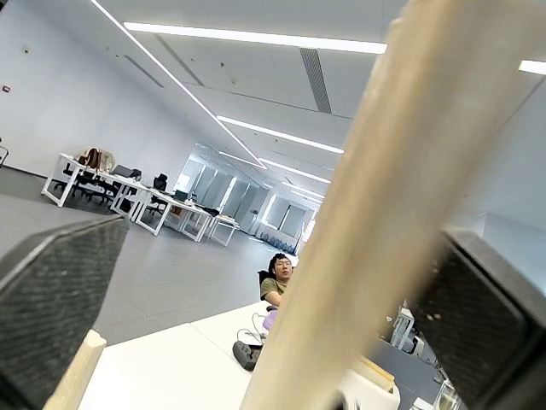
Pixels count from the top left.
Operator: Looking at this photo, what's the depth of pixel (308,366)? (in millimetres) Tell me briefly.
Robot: Measured from the camera, pixel (308,366) is 74 millimetres away.
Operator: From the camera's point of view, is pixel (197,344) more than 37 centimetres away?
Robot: yes
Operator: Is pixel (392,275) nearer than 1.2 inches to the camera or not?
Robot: no
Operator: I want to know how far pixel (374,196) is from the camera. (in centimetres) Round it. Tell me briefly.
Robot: Pixel (374,196) lies at roughly 7 centimetres from the camera.
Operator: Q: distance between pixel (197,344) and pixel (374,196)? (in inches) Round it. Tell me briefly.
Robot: In the real scene, pixel (197,344) and pixel (374,196) are separated by 31 inches, point to point.
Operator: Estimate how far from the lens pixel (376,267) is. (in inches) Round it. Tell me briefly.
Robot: Seen from the camera, pixel (376,267) lies at a depth of 3 inches.
